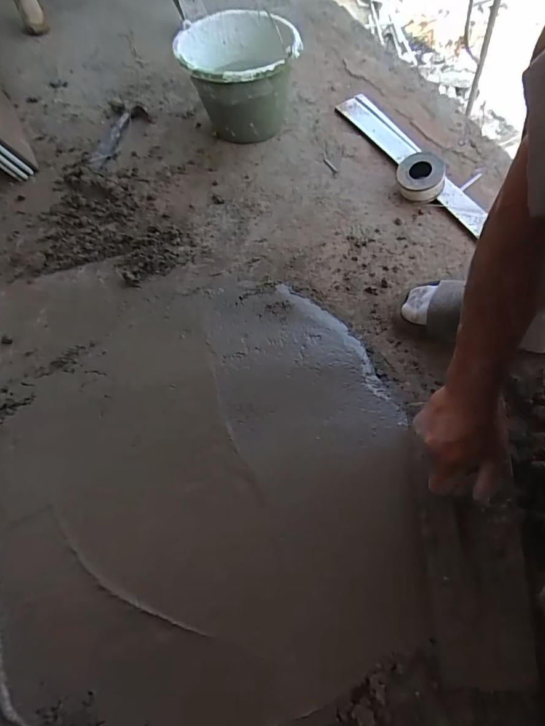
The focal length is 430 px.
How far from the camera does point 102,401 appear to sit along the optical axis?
2.189ft

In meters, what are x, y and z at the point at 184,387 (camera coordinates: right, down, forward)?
(-0.125, 0.036, 0.655)

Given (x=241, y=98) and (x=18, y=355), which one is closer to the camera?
(x=18, y=355)

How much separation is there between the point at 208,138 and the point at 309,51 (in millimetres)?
380

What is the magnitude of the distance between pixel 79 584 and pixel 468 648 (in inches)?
17.80

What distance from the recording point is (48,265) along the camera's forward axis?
2.784 ft

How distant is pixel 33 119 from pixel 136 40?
382 mm

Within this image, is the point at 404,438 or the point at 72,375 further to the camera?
the point at 72,375

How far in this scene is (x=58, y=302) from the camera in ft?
2.619

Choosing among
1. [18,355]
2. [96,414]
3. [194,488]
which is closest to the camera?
[194,488]

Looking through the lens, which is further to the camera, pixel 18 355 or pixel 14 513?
pixel 18 355

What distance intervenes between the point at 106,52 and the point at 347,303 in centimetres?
103.1

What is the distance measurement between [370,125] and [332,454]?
717 millimetres

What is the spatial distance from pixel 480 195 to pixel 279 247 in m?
0.392

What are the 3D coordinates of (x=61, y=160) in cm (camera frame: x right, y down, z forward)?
(-44.5, -43.7, 99.9)

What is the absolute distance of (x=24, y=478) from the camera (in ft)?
2.066

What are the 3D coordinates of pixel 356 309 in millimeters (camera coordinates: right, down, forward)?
(144, -88, 699)

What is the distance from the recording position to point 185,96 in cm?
104.4

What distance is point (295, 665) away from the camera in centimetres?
47.0

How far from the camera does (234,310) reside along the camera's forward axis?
0.718 metres

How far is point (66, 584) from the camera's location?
0.552m

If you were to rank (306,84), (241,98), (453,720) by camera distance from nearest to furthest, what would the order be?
1. (453,720)
2. (241,98)
3. (306,84)

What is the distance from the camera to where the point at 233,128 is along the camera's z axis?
35.80 inches
